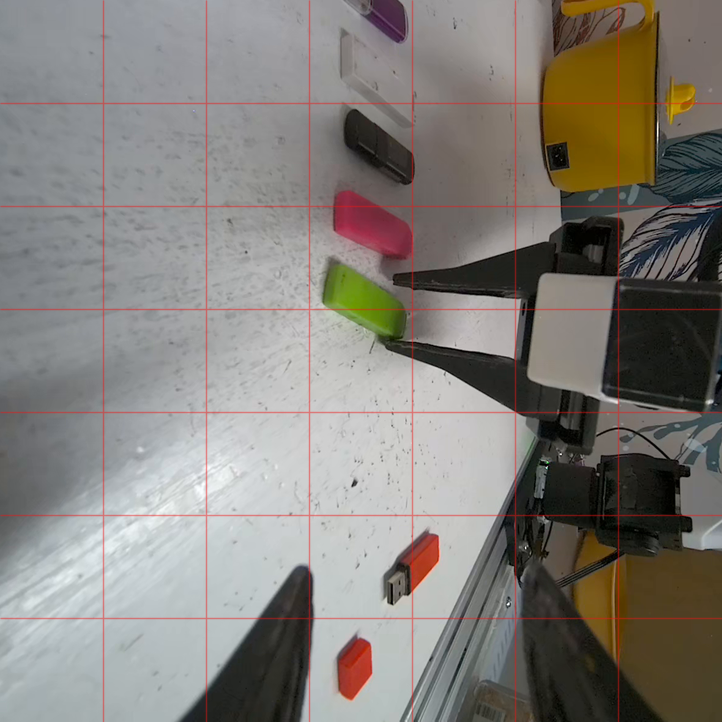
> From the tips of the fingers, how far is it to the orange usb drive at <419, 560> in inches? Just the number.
6.4
